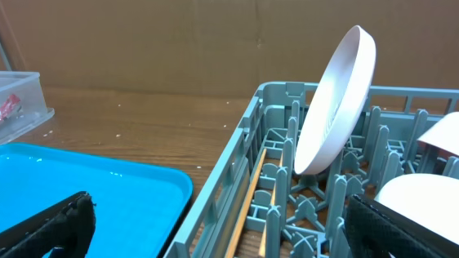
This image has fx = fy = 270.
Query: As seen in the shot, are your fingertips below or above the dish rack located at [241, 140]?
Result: In the shot, the fingertips are below the dish rack located at [241, 140].
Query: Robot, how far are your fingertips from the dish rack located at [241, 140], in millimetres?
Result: I'd put it at 209 millimetres.
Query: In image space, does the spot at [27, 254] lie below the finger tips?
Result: Yes.
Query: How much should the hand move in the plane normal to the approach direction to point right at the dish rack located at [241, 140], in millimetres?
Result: Shift 24 millimetres right and 86 millimetres down.
